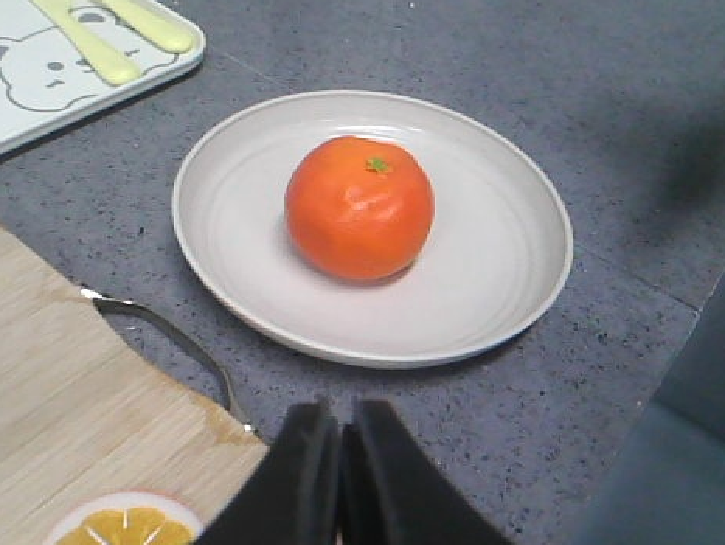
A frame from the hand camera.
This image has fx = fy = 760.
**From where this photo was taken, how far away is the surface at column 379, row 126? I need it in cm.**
45.5

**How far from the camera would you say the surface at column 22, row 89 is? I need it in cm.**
45.1

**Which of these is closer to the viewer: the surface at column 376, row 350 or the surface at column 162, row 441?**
surface at column 162, row 441

